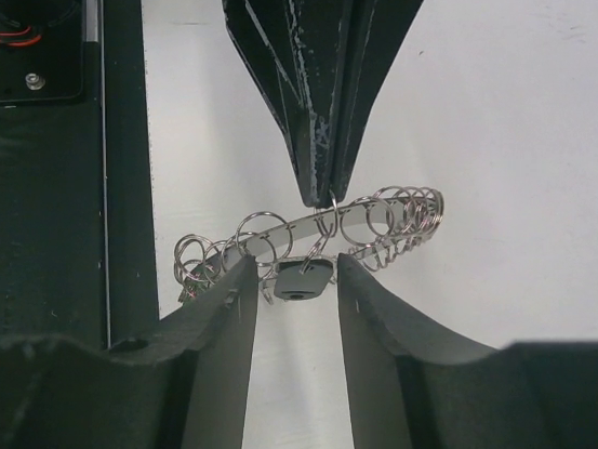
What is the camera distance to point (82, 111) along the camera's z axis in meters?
0.342

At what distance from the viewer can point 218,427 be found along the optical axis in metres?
0.084

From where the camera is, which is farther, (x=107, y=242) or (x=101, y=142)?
(x=101, y=142)

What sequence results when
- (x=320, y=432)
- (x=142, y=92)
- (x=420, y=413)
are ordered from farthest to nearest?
1. (x=142, y=92)
2. (x=320, y=432)
3. (x=420, y=413)

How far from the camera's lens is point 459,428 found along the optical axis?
0.048m

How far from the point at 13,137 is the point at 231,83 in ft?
0.591

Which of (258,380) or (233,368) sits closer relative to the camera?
(233,368)

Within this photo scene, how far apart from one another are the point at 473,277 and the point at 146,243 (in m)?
0.262

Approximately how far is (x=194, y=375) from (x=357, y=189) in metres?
0.306

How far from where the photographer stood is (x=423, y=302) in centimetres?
33.4

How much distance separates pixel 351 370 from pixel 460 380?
0.077 m

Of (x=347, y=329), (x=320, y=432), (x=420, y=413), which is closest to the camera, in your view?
(x=420, y=413)

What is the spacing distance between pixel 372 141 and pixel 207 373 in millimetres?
333

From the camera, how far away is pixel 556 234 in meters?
0.374

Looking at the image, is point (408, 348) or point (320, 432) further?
point (320, 432)

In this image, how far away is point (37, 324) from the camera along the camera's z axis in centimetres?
28.3

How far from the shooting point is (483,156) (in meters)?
0.392

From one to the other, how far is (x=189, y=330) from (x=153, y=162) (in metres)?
0.283

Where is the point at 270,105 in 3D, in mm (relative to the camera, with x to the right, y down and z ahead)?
(-11, -45, 157)

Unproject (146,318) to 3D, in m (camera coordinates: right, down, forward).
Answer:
(-0.108, 0.067, 0.300)

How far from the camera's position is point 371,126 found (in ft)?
1.263

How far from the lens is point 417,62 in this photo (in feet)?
1.380

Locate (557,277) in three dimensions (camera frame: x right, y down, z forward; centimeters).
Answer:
(22.2, 4.6, 36.0)
